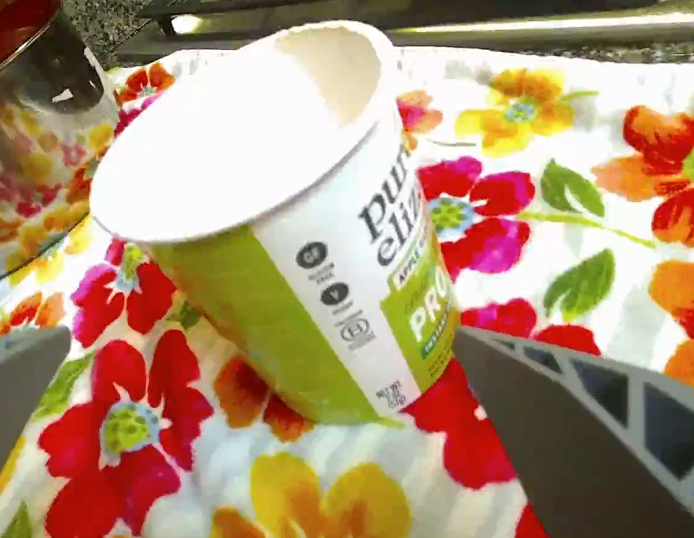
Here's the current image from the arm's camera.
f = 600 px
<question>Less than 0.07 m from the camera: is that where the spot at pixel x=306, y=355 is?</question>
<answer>nope</answer>
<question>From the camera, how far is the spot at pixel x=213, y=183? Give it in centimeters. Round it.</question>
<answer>~17 cm</answer>
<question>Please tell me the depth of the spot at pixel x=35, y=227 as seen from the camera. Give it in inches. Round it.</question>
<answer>~12 in</answer>
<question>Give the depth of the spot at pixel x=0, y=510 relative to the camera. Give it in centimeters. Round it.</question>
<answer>~20 cm</answer>
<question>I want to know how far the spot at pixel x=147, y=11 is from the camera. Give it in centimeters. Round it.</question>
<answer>~56 cm</answer>
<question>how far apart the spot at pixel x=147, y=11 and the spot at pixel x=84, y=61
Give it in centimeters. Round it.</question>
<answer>~27 cm</answer>
